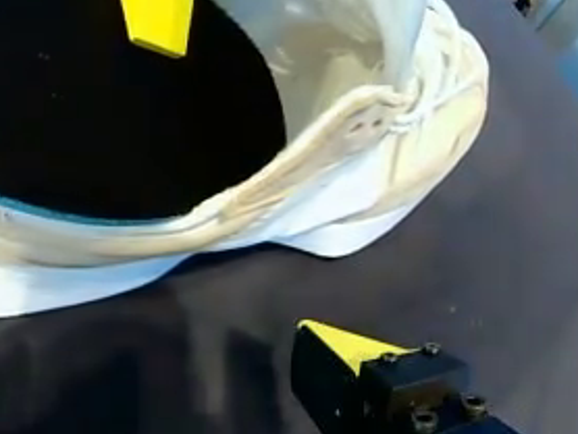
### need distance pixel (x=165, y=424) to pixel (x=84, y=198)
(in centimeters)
12.1cm

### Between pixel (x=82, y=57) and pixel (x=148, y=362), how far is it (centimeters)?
12.7cm

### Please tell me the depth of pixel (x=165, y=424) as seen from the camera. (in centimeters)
16.1cm

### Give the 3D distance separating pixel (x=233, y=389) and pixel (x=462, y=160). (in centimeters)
19.4cm

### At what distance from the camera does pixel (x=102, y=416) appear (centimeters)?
15.3cm

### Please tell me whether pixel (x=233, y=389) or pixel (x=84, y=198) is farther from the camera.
pixel (x=233, y=389)

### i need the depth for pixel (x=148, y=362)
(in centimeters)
16.7cm

